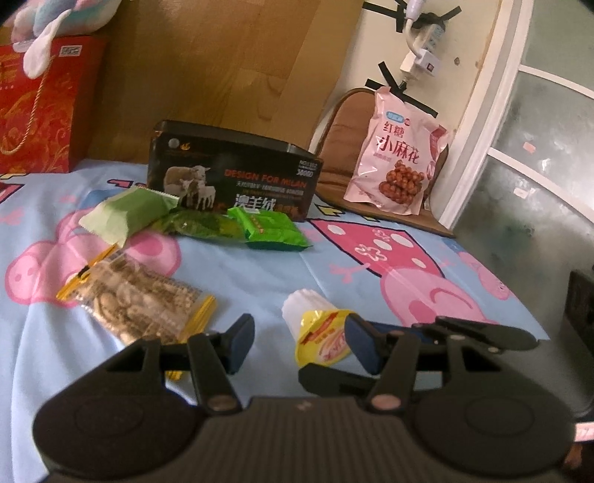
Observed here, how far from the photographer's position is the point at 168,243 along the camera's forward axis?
0.719 ft

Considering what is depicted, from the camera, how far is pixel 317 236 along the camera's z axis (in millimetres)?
329

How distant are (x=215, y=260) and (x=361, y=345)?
0.500ft

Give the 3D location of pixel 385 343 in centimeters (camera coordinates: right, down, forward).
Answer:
(3.1, 3.3, 9.8)

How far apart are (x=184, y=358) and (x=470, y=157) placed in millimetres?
763

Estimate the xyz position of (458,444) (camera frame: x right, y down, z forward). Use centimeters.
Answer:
(3.2, 4.0, 4.1)

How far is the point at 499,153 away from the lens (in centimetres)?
52.9

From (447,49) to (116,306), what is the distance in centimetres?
77.8

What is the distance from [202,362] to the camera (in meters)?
0.075

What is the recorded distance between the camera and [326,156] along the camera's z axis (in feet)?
1.732

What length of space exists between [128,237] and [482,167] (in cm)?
74.8

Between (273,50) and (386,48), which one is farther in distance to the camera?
(386,48)

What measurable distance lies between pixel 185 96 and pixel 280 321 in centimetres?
39.7

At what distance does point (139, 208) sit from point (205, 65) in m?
0.298

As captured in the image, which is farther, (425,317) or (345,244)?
(345,244)

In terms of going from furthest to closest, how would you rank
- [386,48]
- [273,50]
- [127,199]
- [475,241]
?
1. [475,241]
2. [386,48]
3. [273,50]
4. [127,199]

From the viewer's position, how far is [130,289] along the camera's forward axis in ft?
0.448

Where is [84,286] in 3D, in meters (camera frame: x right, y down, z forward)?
(-0.128, 0.018, 0.123)

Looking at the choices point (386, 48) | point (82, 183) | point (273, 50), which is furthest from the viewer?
point (386, 48)

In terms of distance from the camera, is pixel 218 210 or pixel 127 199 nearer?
pixel 127 199

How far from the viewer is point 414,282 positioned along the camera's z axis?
0.311 meters

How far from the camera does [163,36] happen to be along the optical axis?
0.288m

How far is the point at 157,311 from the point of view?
13.8 cm
